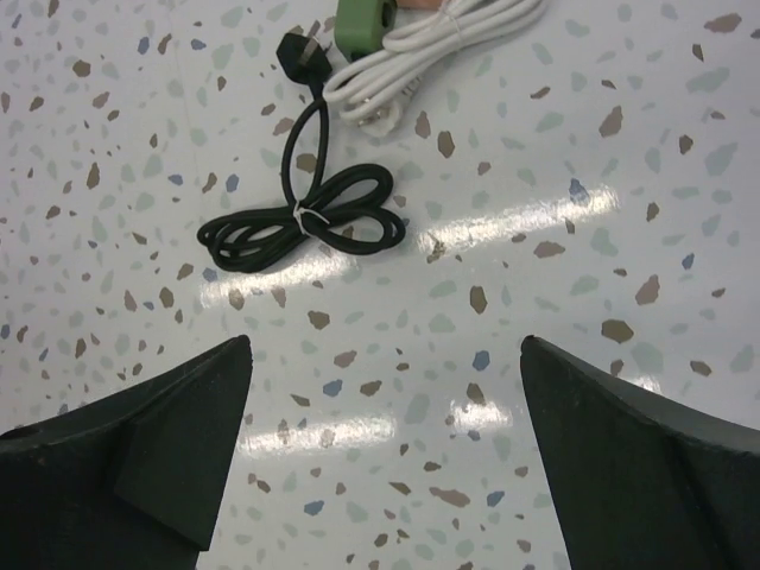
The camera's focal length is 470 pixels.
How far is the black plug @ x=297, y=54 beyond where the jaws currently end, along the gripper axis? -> It's 27.0 centimeters.
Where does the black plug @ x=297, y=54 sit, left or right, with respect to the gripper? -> Left!
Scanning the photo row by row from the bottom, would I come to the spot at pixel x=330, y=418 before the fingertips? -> Yes.
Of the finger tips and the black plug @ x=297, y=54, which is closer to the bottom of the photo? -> The finger tips are closer to the bottom edge than the black plug @ x=297, y=54.
